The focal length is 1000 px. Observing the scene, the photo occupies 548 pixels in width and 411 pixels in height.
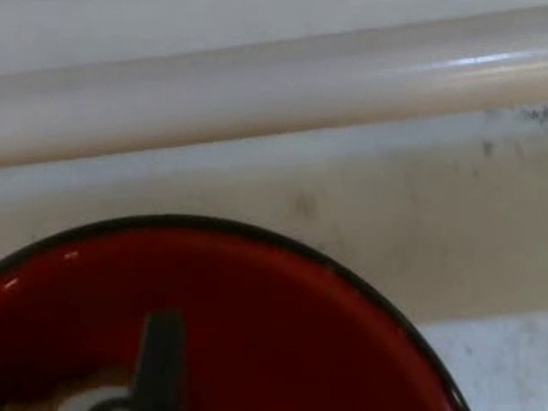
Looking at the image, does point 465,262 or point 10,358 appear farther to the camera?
point 465,262

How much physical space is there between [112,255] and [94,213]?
0.226ft

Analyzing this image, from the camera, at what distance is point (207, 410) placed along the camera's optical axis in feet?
1.00

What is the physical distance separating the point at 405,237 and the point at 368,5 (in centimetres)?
9.0

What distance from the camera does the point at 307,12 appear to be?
0.36 m

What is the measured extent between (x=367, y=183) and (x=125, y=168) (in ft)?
0.27

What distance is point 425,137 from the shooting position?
1.127ft

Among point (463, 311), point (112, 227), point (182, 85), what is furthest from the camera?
point (463, 311)

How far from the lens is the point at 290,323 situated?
273 mm

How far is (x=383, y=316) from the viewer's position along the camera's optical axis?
255mm

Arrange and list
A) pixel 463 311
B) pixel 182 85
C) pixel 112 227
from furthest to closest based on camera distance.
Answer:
pixel 463 311 > pixel 112 227 > pixel 182 85

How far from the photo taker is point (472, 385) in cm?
31.2

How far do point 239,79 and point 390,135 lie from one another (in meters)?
0.14

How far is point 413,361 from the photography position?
9.88 inches

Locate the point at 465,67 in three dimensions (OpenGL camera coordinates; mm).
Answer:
(39, 28, -206)

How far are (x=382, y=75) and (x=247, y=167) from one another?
5.48 inches

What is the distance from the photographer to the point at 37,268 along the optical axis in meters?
0.27

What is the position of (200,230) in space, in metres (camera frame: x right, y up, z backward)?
(-0.020, -0.007, -0.270)

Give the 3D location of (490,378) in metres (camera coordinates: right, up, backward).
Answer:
(0.065, -0.052, -0.312)

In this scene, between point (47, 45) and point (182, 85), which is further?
point (47, 45)

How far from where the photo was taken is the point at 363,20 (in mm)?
363

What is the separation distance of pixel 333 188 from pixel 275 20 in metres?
0.07

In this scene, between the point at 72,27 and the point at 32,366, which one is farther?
the point at 72,27
